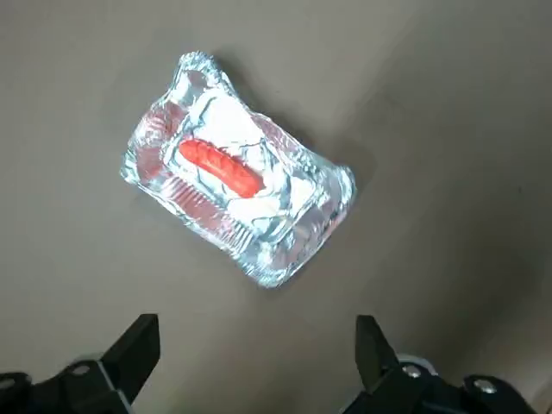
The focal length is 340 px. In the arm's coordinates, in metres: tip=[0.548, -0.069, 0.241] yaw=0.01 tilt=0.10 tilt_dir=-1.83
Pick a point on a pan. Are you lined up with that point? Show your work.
Pan: at (285, 228)
Where the gripper would land: (279, 210)
Error right in the image ≈ 0.007 m
Error up in the image ≈ -0.021 m
Image right, in the arm's axes = (cos(yaw), sin(yaw)) = (cos(0.01), sin(0.01)) = (1.000, 0.010)
Image up, in the arm's axes = (-sin(yaw), cos(yaw)) = (-0.010, 1.000)
Move = error right × image right + error up × image up = 0.007 × (1.000, 0.010) + (-0.021) × (-0.010, 1.000) = (0.007, -0.021) m
Goal = tip + move = (0.548, -0.069) + (0.007, -0.021) = (0.555, -0.090) m
Length of the move = √(0.007² + (-0.021)²) = 0.022 m
Lined up (within 0.02 m)? 0.022 ≥ 0.02, so no
